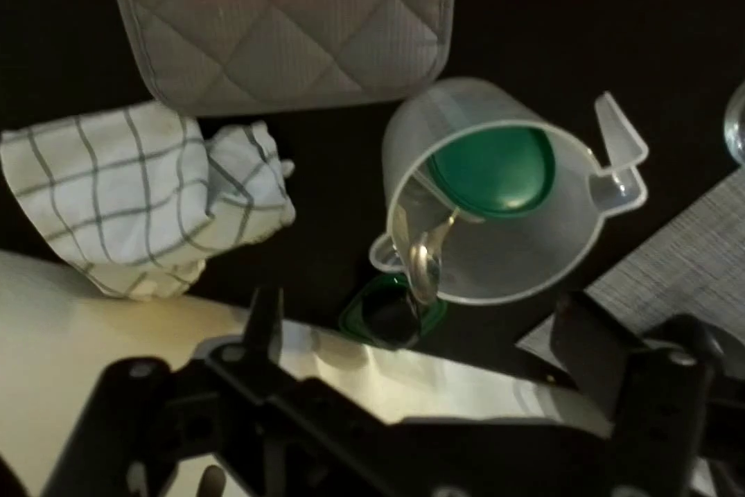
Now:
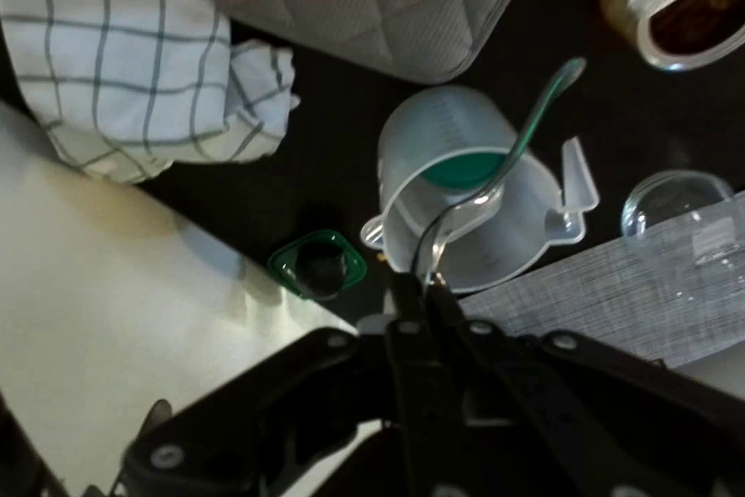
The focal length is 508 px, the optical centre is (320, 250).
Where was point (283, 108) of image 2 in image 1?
[273, 177]
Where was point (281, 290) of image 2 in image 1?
[365, 348]
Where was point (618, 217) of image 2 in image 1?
[723, 144]
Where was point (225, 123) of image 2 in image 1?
[208, 213]
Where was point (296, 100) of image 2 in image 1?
[289, 164]
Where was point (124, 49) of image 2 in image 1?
[114, 182]
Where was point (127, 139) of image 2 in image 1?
[136, 259]
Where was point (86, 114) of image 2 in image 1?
[99, 249]
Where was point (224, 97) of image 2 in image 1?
[206, 189]
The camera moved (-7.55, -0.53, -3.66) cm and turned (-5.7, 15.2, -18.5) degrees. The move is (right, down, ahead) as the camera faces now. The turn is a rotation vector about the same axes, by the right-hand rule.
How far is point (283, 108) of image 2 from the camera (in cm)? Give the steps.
In image 1: (273, 177)
Lens distortion: small
With the camera's turn undone = (273, 177) rotated by (5.7, -15.2, 18.5) degrees = (167, 85)
Shift in x = 167 - 283 = -116 px
Pixels from centre = 167 - 320 = -153 px
Depth = (focal length · move right - pixels from centre · move ahead) / shift = (508 · (-7.55) - (-153) · (-3.66)) / (-116) = (-3835.4 - 559.98) / (-116) = -4395.38 / (-116) = 37.9 cm
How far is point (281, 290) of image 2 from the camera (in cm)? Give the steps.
In image 1: (365, 348)
Lens distortion: small
With the camera's turn undone = (365, 348) rotated by (5.7, -15.2, 18.5) degrees = (206, 286)
Shift in x = 206 - 281 = -75 px
Pixels from centre = 206 - 320 = -114 px
Depth = (focal length · move right - pixels from centre · move ahead) / shift = (508 · (-7.55) - (-114) · (-3.66)) / (-75) = (-3835.4 - 417.24) / (-75) = -4252.64 / (-75) = 56.7 cm
